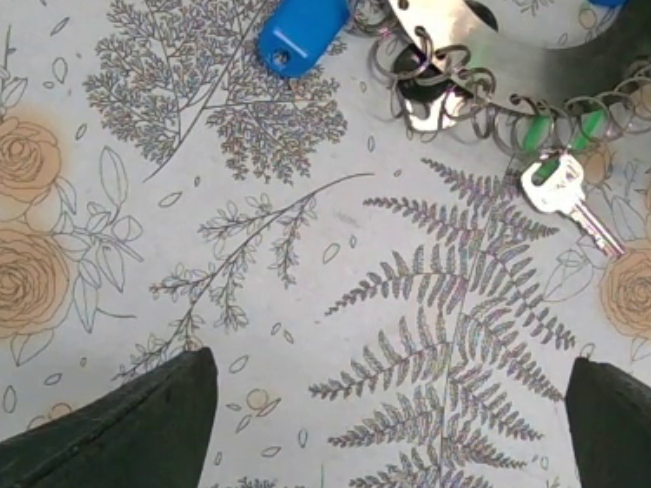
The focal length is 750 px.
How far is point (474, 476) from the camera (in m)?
0.285
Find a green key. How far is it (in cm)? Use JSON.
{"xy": [552, 178], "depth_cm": 28.7}
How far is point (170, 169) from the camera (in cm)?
26.2
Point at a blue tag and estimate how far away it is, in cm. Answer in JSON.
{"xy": [308, 16], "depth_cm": 26.8}
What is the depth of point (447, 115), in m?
0.286
